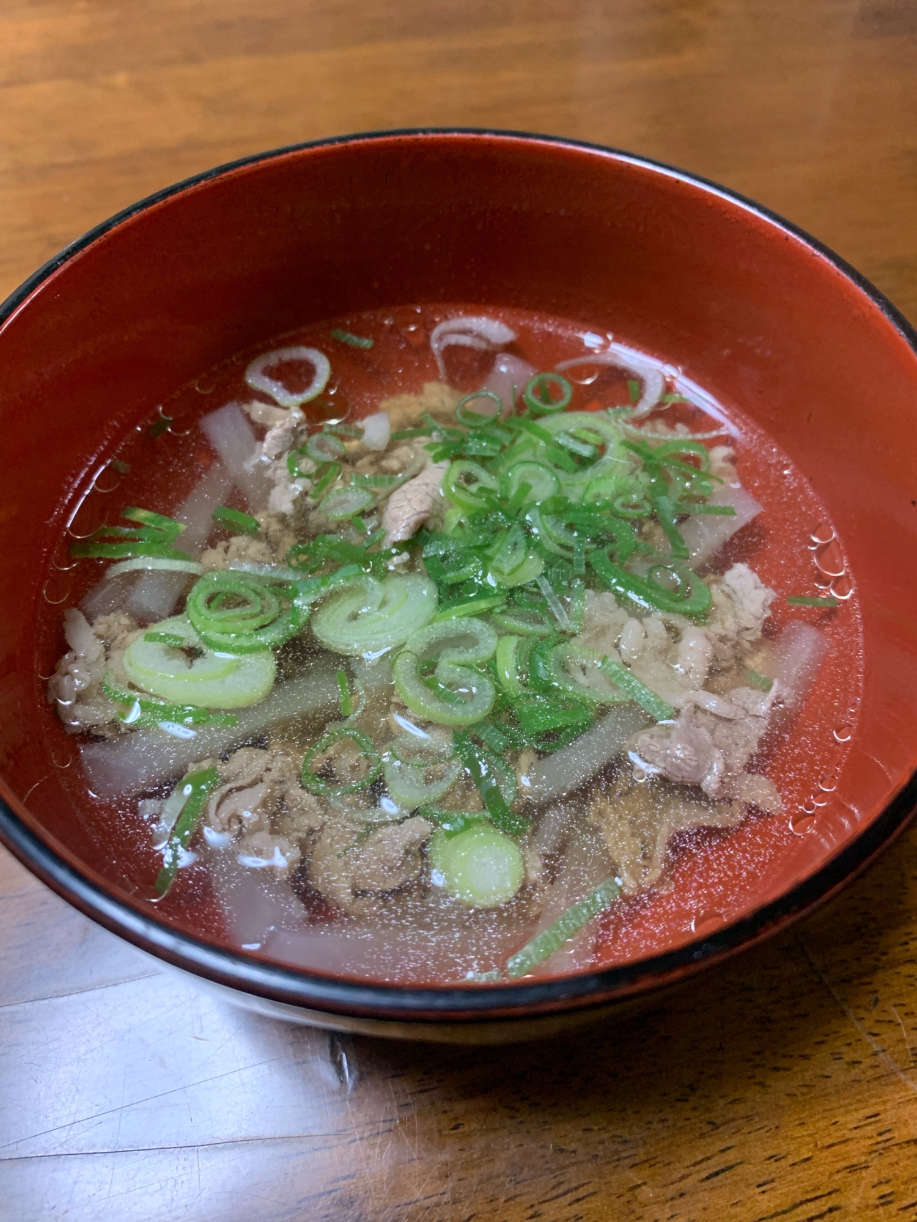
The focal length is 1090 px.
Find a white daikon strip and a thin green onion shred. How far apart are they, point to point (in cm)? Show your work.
White daikon strip: pixel (177, 754), depth: about 12.7 cm
Thin green onion shred: pixel (184, 823), depth: about 12.3 cm
Gap across the image: about 0.8 cm
Depth gap = 12.7 - 12.3 = 0.4 cm
Distance = sqrt(gap across the image^2 + depth gap^2) = sqrt(0.8^2 + 0.4^2) = 0.9 cm
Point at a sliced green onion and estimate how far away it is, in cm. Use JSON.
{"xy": [198, 671], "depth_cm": 13.1}
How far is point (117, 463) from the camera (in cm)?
15.3
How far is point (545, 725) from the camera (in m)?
0.128
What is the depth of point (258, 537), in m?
0.146
